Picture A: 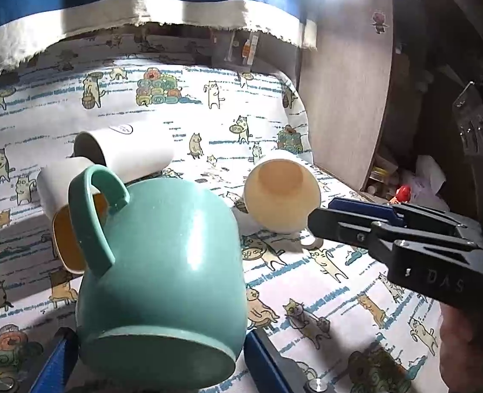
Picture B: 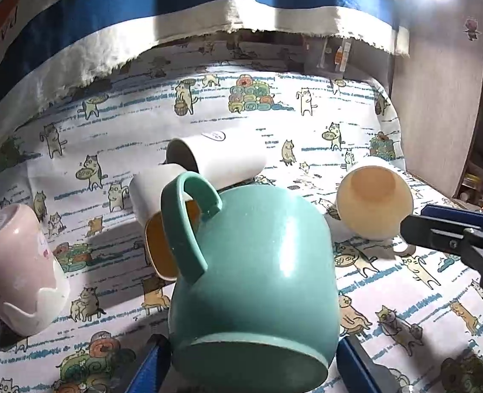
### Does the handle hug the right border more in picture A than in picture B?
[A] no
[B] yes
[A] no

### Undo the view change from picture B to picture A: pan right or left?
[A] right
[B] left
[B] left

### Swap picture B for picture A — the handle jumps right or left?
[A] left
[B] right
[A] left

